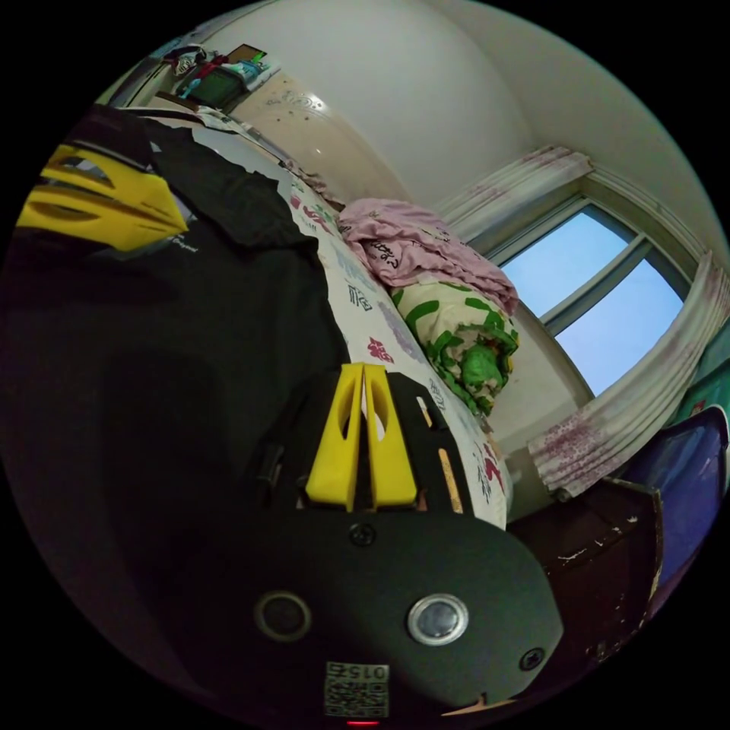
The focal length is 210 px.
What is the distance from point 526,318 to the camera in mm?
1354

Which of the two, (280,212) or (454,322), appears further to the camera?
(454,322)

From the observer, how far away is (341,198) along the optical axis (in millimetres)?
1380

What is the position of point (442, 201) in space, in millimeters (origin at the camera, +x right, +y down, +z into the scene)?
(720, -1516, 1517)

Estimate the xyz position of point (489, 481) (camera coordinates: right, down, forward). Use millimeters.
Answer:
(313, 278, 433)

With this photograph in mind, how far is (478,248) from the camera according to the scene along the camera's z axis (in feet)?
5.021

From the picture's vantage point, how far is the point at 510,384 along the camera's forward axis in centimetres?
118.0

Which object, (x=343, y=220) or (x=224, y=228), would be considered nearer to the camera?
(x=224, y=228)

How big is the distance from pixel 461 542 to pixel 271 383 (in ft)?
0.442

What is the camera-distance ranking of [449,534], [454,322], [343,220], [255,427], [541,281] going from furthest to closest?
[541,281]
[343,220]
[454,322]
[255,427]
[449,534]

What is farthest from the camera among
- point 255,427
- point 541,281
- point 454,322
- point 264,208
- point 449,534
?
point 541,281

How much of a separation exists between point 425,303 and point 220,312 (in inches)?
24.80

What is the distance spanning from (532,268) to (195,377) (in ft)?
7.305

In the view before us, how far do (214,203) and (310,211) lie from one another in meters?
0.472

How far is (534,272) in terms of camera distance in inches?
54.57

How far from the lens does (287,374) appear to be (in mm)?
153

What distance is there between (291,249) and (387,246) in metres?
0.598

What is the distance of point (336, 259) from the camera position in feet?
1.441

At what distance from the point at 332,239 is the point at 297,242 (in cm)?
37.5

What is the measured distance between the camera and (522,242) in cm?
141.1

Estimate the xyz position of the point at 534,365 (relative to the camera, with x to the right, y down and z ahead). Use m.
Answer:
(1.142, -0.025, 1.159)

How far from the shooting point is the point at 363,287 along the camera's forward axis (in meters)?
0.471

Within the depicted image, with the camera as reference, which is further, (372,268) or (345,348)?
(372,268)
